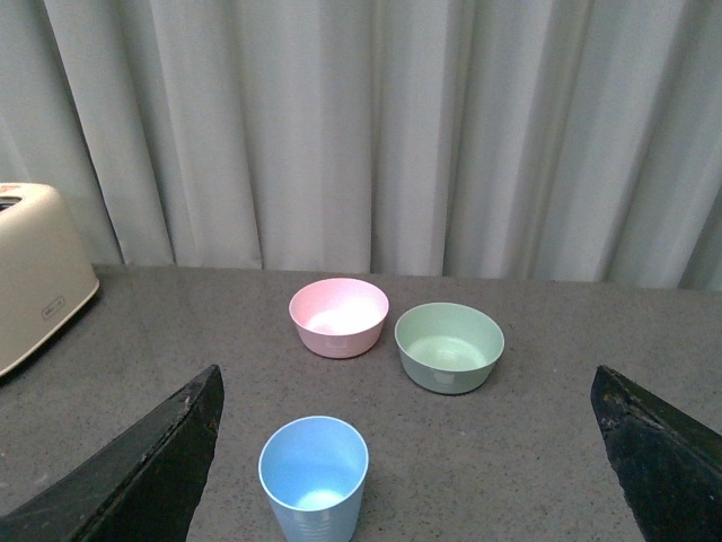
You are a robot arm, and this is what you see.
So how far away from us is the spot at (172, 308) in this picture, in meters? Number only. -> 0.62
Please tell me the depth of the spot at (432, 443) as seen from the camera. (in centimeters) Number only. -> 43
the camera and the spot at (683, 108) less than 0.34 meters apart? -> no
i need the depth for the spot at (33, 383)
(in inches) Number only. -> 20
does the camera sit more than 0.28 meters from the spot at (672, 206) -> yes
